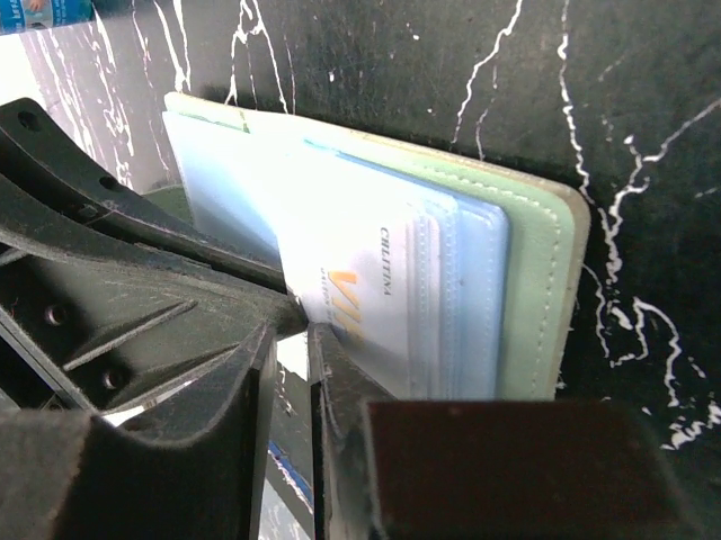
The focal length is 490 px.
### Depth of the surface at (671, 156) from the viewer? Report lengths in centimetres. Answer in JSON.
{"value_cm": 6.9}

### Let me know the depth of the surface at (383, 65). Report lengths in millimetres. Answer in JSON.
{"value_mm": 102}

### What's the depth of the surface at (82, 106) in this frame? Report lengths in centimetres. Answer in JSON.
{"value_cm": 33.1}

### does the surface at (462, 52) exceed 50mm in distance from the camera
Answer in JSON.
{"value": true}

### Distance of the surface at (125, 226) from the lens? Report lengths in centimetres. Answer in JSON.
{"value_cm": 15.2}

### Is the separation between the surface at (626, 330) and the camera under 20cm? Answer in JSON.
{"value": true}

